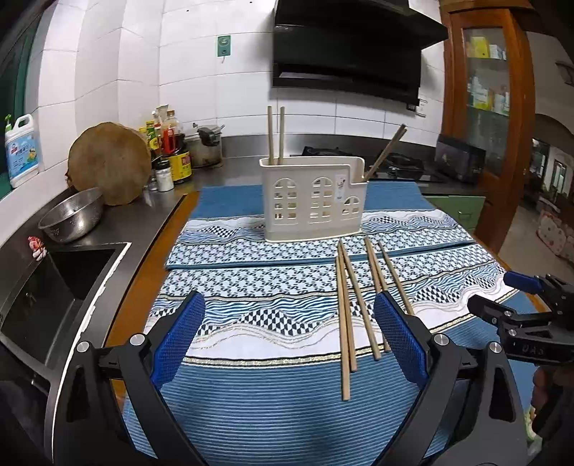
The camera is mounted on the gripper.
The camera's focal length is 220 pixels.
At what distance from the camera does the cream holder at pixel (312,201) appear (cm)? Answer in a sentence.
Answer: The camera is 37.3 centimeters from the cream holder at pixel (312,201).
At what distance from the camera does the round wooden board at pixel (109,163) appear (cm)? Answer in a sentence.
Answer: The camera is 53.4 centimeters from the round wooden board at pixel (109,163).
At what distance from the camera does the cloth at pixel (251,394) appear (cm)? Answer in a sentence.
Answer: The camera is 17.9 centimeters from the cloth at pixel (251,394).
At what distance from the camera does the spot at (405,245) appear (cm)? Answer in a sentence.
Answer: The camera is 39.1 centimeters from the spot at (405,245).
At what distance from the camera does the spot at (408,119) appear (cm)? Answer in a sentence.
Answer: The camera is 116.0 centimeters from the spot at (408,119).
